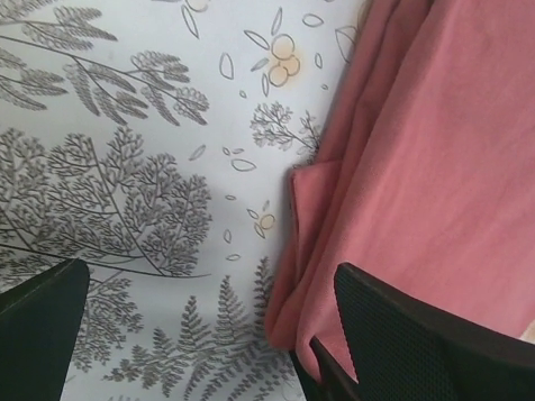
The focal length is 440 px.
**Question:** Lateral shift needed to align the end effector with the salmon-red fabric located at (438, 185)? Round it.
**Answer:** 10 centimeters right

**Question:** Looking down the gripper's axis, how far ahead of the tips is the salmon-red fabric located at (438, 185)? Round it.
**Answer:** 5 centimeters

